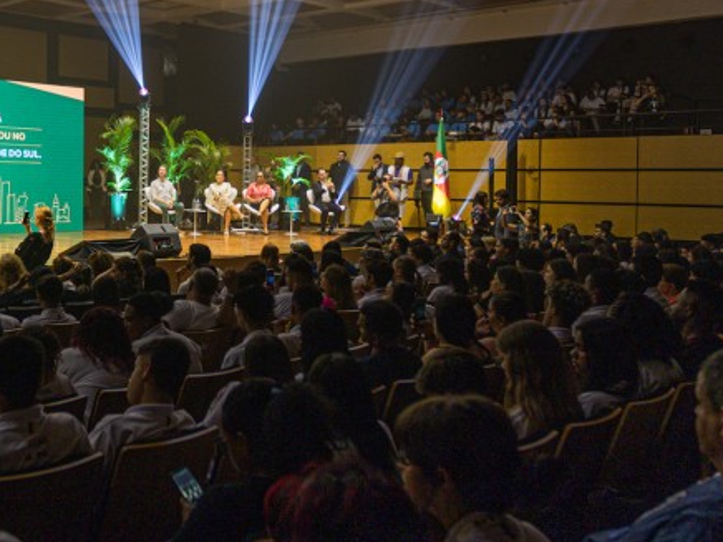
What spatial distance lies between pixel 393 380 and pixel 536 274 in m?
3.21

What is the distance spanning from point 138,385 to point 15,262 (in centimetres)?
365

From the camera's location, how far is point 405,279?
6136 mm

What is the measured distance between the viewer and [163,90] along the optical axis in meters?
20.3

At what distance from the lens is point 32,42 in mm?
17899

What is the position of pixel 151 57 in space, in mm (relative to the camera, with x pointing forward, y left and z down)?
(20079, 4500, -4571)

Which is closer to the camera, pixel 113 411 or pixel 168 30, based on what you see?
pixel 113 411

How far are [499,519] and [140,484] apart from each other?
130 cm

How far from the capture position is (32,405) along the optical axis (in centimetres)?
251

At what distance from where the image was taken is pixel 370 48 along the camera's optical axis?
1995 cm

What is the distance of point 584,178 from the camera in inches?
635

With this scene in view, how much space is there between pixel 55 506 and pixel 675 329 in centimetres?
275

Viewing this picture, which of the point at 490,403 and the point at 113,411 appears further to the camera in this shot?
the point at 113,411

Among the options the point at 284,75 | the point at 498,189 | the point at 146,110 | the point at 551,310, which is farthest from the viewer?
the point at 284,75

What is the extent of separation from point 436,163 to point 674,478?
13.0 meters

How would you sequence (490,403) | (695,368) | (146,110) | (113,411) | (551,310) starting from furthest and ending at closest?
(146,110) → (551,310) → (695,368) → (113,411) → (490,403)

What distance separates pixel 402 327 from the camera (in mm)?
3711

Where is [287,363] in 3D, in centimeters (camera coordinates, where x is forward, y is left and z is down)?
(293, 23, 29)

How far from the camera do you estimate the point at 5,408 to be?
249 centimetres

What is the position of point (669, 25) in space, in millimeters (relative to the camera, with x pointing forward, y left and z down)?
(16987, -5249, -4212)

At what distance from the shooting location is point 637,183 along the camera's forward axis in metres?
15.5

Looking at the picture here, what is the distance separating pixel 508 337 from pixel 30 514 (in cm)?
142
